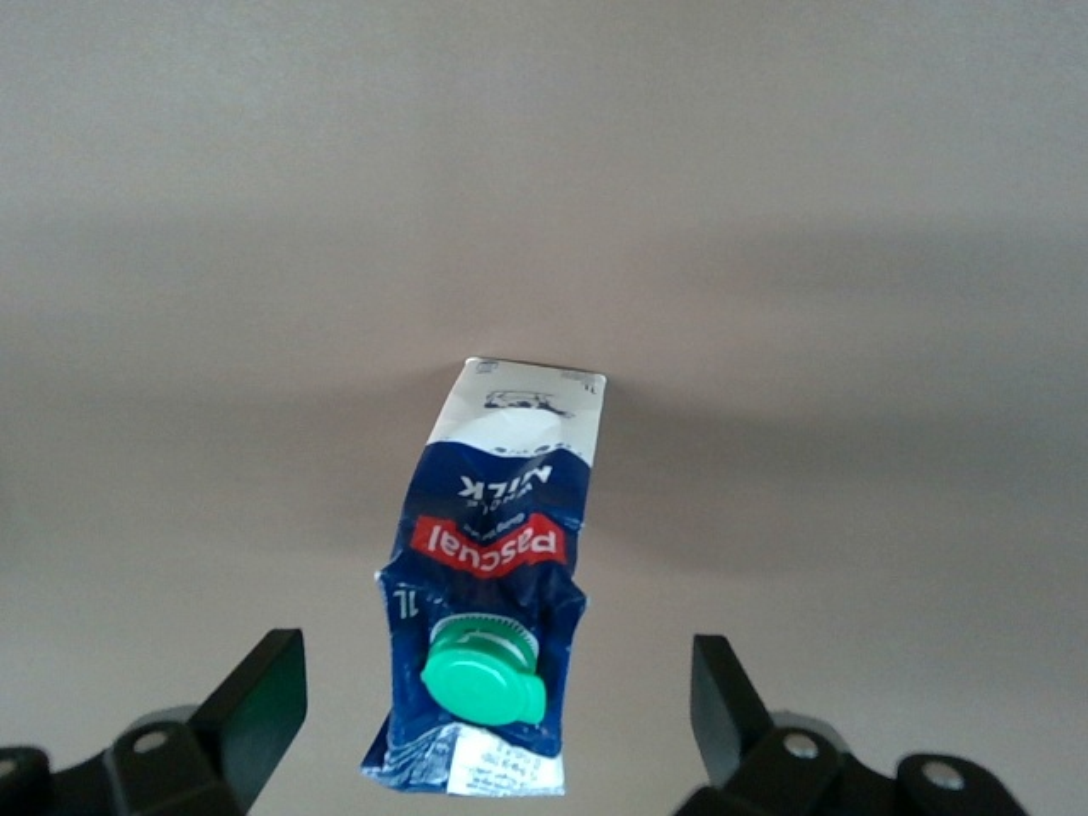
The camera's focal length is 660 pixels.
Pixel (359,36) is 0 centimetres above the work surface.
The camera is 33 centimetres above the work surface.
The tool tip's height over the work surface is 20 centimetres.
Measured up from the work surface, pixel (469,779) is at 19 centimetres.
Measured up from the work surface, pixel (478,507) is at 14 centimetres.
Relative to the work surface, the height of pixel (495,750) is 19 centimetres.
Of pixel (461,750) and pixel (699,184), pixel (461,750) is higher.
